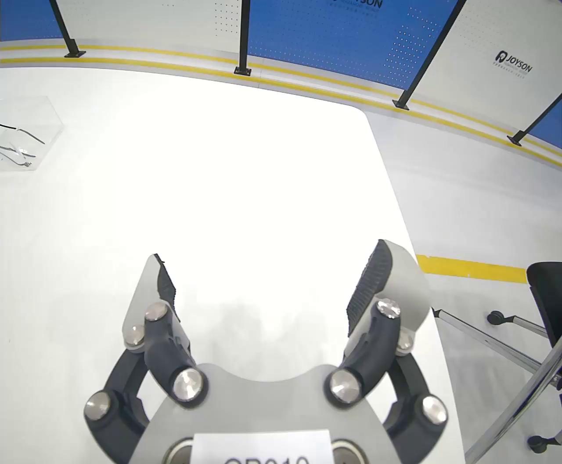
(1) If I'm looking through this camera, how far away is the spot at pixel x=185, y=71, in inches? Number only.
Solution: 58.4
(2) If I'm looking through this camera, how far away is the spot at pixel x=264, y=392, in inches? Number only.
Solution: 2.3
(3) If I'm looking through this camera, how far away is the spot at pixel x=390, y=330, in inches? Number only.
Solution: 2.7
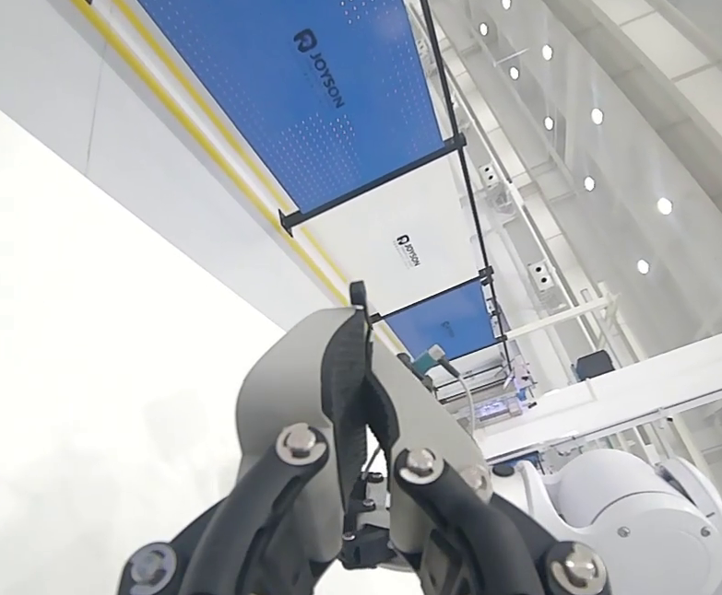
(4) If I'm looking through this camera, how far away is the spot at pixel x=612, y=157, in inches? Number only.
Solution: 197.6
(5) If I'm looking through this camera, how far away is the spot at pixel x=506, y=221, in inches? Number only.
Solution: 226.0
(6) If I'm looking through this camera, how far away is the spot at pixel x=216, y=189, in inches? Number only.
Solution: 79.4
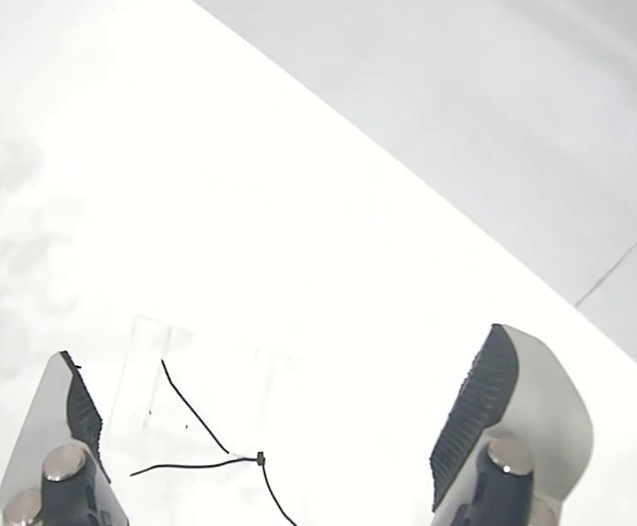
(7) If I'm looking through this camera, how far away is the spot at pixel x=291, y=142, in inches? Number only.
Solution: 12.5
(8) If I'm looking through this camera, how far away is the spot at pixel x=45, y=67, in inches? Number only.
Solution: 14.8
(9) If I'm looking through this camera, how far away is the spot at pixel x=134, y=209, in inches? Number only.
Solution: 13.0
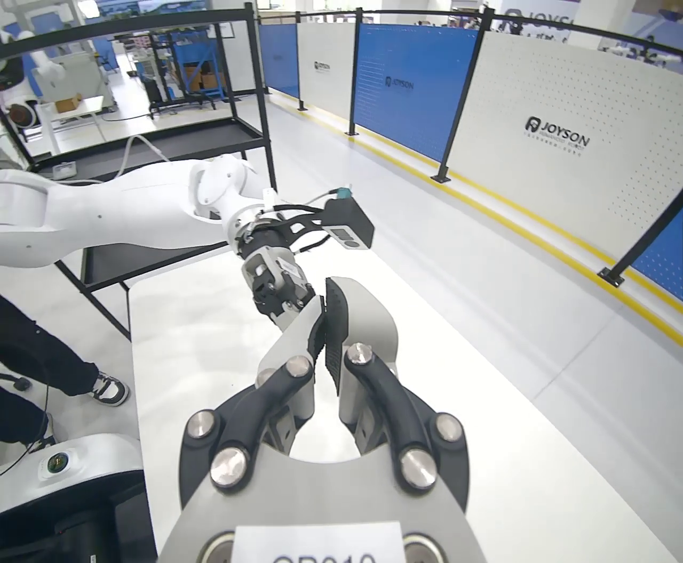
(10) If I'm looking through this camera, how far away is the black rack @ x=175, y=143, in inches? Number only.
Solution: 35.5
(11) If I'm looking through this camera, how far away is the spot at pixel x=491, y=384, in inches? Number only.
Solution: 17.5
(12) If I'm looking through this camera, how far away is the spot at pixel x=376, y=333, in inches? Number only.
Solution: 3.8
